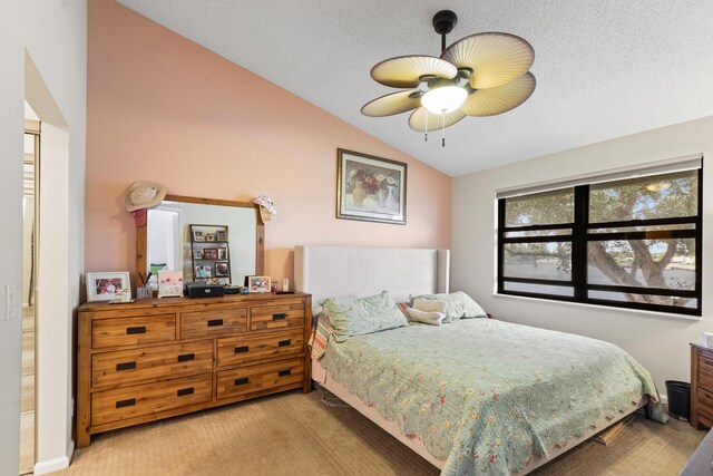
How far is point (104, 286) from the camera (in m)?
2.56
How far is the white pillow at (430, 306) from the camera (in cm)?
362.3
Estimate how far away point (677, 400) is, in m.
2.74
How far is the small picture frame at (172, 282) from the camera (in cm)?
277.7
